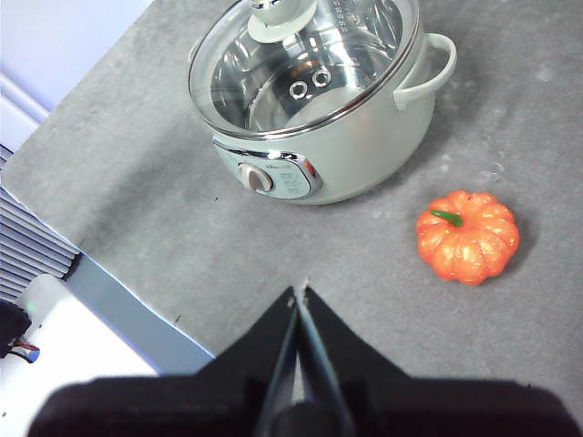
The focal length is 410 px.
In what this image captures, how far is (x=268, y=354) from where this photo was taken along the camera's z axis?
86 mm

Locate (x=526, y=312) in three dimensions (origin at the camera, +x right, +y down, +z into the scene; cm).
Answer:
(19.0, 8.0, 34.6)

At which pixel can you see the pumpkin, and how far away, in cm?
(469,235), 34.0 cm

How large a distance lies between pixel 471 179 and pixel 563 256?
11.1 centimetres

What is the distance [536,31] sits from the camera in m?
0.482

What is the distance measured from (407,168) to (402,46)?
13.6 cm

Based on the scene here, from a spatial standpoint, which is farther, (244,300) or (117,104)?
(117,104)

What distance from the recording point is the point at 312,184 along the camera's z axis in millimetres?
402

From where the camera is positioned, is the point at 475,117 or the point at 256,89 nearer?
the point at 475,117

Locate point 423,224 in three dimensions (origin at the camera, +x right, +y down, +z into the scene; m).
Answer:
(0.112, 0.007, 0.369)

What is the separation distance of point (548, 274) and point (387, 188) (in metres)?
0.173

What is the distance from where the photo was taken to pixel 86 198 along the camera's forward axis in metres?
0.631

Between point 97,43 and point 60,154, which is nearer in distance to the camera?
point 60,154

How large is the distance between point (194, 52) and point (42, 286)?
38.1 centimetres

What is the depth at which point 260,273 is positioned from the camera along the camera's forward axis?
457 millimetres

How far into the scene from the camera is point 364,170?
0.404 metres

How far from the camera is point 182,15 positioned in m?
0.806

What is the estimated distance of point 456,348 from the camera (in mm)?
352
